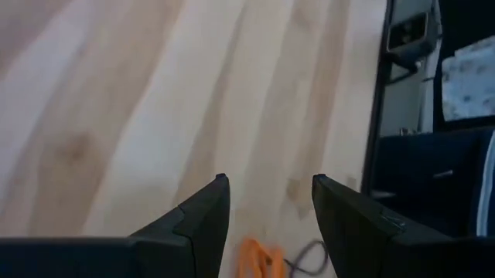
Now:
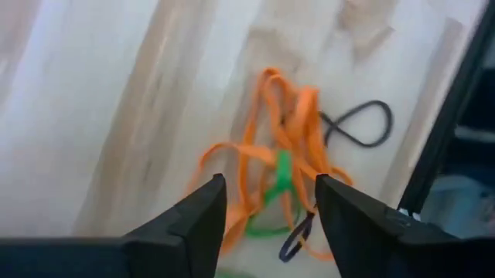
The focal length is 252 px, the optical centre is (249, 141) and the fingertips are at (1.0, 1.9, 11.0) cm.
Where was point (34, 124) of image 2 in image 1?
out of view
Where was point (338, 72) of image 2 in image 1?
[291, 227]
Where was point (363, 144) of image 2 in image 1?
[312, 274]
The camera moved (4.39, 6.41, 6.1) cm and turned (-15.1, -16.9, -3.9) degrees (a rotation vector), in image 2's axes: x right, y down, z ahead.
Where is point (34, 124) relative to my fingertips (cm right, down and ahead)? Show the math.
Match in image 1: out of view, so can't triangulate
Estimated depth ≈ 11.9 cm
Right of the camera = (x - centre x) * depth / focal length = (34 - 249) * 11.9 / 252 = -10.2 cm
Down from the camera = (y - centre y) * depth / focal length = (124 - 141) * 11.9 / 252 = -0.8 cm
From the fingertips = (right, down, depth) - fingertips = (-10.2, -0.8, 11.9) - (1.0, 1.9, 11.0) = (-11.2, -2.7, 0.9) cm
Between the fingers? no
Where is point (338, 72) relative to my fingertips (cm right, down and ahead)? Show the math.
Match in image 1: (291, 227)
Lens distortion: small
Without the rotation = (291, 227) rotated by (15.1, 16.9, 3.9) degrees = (365, 167)
Disparity in y = 167 - 72 = 95 px
Pixels from centre = 167 - 141 = 26 px
Depth = (focal length * move down - pixels from centre * move ahead) / disparity = (252 * 6.41 - 26 * 6.1) / 95 = (1615.32 - 158.6) / 95 = 1456.72 / 95 = 15.3 cm
Right of the camera = (x - centre x) * depth / focal length = (338 - 249) * 15.3 / 252 = 5.4 cm
Down from the camera = (y - centre y) * depth / focal length = (72 - 141) * 15.3 / 252 = -4.2 cm
From the fingertips = (right, down, depth) - fingertips = (5.4, -4.2, 15.3) - (1.0, 1.9, 11.0) = (4.4, -6.1, 4.3) cm
Between the fingers? no
